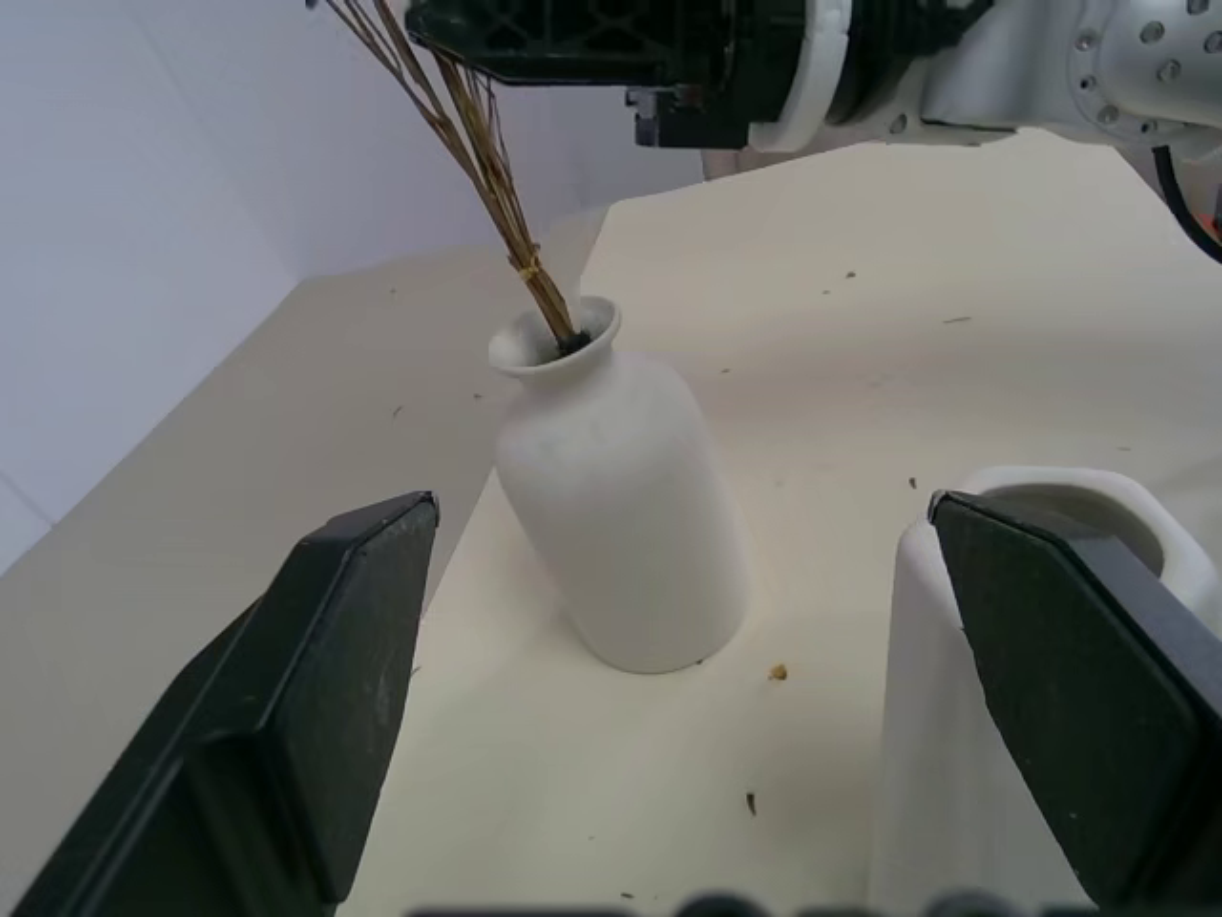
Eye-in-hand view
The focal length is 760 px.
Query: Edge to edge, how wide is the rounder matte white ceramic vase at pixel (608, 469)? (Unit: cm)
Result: 7.8 cm.
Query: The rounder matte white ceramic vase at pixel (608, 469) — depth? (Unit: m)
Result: 0.264 m.
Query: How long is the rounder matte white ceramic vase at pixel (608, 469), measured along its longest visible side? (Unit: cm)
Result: 15.4 cm.
